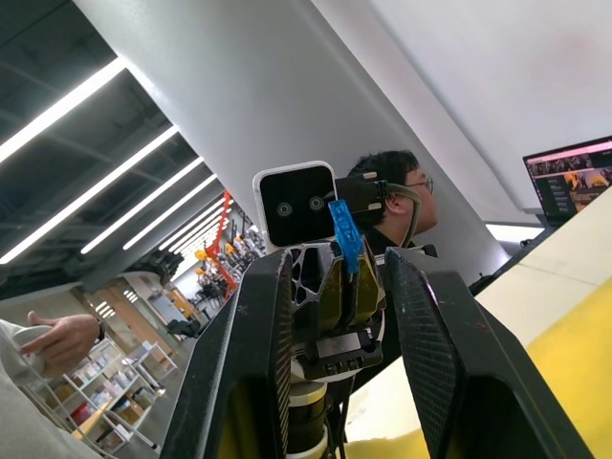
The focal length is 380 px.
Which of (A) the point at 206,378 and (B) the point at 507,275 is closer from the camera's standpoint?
(A) the point at 206,378

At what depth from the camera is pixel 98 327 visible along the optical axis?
0.64m

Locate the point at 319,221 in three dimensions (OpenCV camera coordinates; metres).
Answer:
(0.008, -0.003, 0.212)

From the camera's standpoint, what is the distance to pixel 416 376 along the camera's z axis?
0.260 feet

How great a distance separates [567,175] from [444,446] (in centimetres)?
117.6

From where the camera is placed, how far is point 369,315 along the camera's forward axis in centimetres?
11.0

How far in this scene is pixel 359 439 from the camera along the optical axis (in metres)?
0.52

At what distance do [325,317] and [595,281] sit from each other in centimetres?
54.5

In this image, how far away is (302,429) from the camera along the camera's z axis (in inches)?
10.69

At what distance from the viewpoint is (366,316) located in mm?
111

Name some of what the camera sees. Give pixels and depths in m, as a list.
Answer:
- blue fuse (344,238): 0.101 m

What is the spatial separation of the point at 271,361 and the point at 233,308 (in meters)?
0.01

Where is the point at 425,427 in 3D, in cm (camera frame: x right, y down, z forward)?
(2.4, 4.1, 7.5)

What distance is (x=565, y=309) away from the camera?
0.48 meters

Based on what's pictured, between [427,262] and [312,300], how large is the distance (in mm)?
38

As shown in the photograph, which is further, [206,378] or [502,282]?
[502,282]

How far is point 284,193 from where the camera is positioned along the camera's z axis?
20.8cm

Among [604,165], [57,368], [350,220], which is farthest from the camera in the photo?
[604,165]
